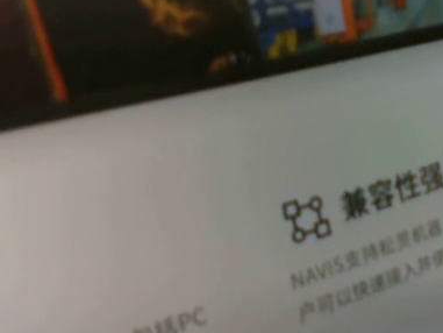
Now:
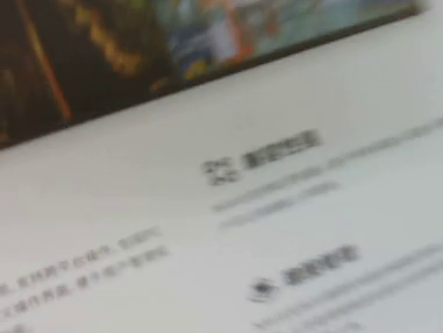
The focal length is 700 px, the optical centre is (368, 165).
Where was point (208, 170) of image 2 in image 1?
[289, 216]
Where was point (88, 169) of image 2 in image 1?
[88, 194]
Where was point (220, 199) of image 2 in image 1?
[302, 264]
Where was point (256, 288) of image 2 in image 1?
out of view
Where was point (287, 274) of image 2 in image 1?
out of view
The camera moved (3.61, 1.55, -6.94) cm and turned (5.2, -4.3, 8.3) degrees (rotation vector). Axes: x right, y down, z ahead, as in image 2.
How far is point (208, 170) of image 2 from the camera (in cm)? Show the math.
Same point in image 1: (289, 216)
Lens distortion: small
With the camera's turn undone = (289, 216) rotated by (-5.2, 4.3, -8.3) degrees = (354, 287)
Parallax in x = 354 - 208 = 146 px
Pixels from centre = 354 - 368 = -14 px
Depth = (focal length · move right - pixels from centre · move ahead) / parallax = (700 · 3.61 - (-14) · (-6.94)) / 146 = (2527 - 97.16) / 146 = 2429.84 / 146 = 16.6 cm
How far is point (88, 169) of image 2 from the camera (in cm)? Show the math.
Same point in image 1: (88, 194)
Lens distortion: small
With the camera's turn undone = (88, 194) rotated by (-5.2, 4.3, -8.3) degrees = (156, 292)
Parallax in y = 292 - 169 = 123 px
Pixels from centre = 292 - 165 = 127 px
Depth = (focal length · move down - pixels from centre · move ahead) / parallax = (700 · 1.55 - 127 · (-6.94)) / 123 = (1085 - (-881.38)) / 123 = 1966.38 / 123 = 16.0 cm
